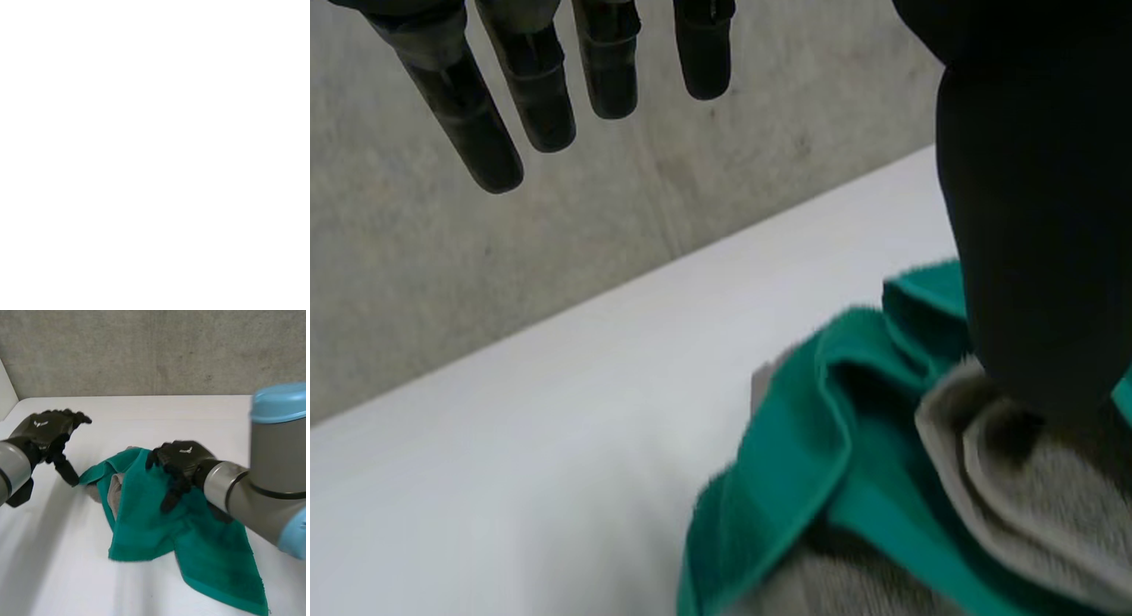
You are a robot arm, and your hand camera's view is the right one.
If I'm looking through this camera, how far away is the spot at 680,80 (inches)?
It's 26.8 in away.
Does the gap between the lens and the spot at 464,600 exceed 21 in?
No.
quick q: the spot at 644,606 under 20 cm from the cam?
No.
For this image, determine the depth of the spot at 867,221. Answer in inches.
Close to 27.6 in.
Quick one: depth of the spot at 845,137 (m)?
Maybe 0.800 m.
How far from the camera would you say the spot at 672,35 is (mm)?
Its depth is about 663 mm.
